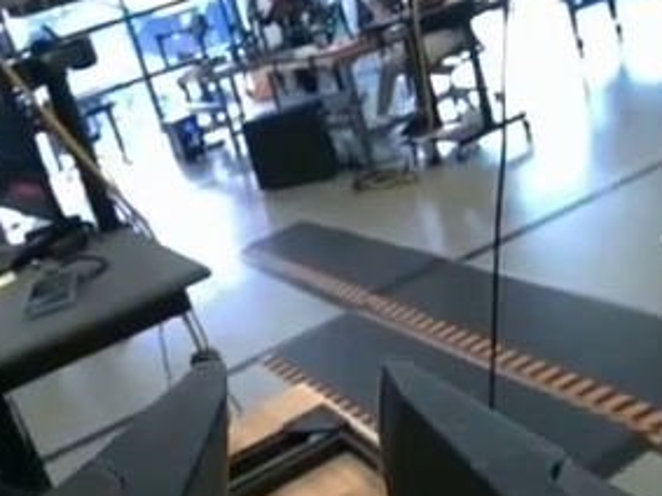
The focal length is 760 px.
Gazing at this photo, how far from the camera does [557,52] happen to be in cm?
625.2

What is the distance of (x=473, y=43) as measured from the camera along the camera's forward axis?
204.30 inches

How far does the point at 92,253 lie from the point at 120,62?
467.2 centimetres

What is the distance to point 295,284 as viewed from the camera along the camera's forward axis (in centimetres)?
375.1

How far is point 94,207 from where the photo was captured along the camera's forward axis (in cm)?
148.8

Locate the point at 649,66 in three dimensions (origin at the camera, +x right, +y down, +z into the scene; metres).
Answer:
(2.286, -1.319, 5.845)

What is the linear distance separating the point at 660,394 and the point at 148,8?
458.5 cm

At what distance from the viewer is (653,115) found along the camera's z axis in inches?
188.01

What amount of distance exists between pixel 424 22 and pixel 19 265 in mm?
4058

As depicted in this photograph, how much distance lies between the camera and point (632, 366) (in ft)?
7.987

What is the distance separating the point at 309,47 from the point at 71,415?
349.6 cm

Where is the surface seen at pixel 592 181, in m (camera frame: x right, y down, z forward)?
(1.312, -0.338, 4.049)

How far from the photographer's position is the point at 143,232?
139.6cm

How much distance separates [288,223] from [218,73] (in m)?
1.650

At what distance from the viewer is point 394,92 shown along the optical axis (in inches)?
214.74

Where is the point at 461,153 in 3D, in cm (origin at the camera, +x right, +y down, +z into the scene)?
(84.6, -62.9, 520.0)

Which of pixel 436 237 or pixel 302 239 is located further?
pixel 302 239

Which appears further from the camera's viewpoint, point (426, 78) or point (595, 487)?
point (426, 78)

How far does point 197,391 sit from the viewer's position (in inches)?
3.59

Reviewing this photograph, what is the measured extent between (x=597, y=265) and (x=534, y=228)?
0.562 m

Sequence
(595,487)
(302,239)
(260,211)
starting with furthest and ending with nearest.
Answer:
(260,211)
(302,239)
(595,487)

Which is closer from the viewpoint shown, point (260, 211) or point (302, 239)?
point (302, 239)

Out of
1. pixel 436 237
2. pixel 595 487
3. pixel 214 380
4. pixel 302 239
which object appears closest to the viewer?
pixel 595 487
